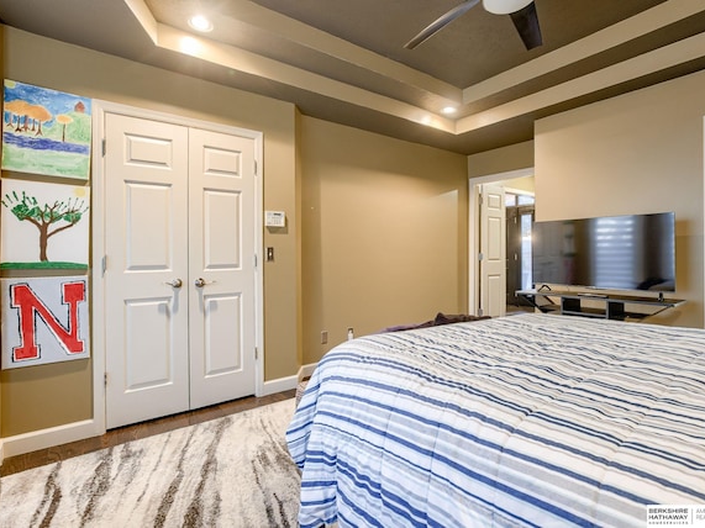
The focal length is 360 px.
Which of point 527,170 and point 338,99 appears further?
point 527,170

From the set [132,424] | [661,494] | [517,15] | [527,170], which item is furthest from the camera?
[527,170]

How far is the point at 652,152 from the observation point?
3053 mm

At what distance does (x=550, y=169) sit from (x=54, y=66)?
161 inches

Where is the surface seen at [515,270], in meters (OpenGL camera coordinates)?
(3.19, -0.13, -7.27)

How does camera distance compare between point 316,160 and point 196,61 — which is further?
point 316,160

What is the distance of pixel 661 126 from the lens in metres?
3.00

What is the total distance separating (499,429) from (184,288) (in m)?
2.48

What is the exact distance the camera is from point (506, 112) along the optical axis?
3690mm

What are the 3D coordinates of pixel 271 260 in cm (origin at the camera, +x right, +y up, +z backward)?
(-71, 3, -313)

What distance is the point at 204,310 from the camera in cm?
279

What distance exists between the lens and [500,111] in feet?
12.3

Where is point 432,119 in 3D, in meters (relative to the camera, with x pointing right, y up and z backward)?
(0.85, 1.55, -3.93)

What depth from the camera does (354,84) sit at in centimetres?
323

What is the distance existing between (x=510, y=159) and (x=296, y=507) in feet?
14.5

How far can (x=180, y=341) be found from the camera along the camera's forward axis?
2675 millimetres

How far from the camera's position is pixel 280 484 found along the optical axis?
5.97 ft

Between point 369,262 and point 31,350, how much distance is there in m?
2.89

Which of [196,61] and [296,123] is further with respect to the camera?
[296,123]

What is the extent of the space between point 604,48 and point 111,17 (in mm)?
3348

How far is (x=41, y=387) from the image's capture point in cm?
217

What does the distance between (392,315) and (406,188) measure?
1508 millimetres

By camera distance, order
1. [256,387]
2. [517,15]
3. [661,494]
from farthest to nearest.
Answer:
[256,387]
[517,15]
[661,494]
